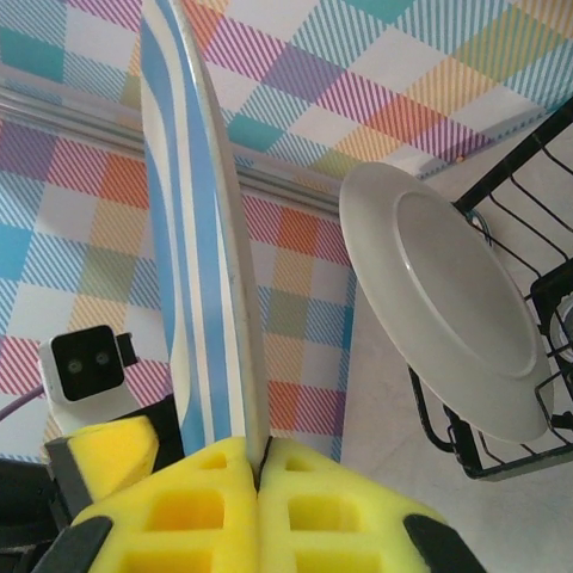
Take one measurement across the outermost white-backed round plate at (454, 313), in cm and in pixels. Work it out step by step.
Real span ≈ 18.9 cm
Opposite edges: (354, 168), (538, 436)
Span in the image = sqrt((538 - 354)^2 + (436 - 168)^2) = 325 px
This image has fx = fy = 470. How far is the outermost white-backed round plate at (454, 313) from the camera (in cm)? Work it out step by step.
Distance = focal length * real span / span in the image = 470 * 18.9 / 325 = 27.3 cm
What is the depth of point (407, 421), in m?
0.72
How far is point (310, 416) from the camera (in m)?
0.91
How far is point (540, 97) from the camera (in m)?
0.61
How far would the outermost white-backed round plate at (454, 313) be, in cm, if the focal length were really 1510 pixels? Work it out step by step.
Distance = focal length * real span / span in the image = 1510 * 18.9 / 325 = 87.8 cm
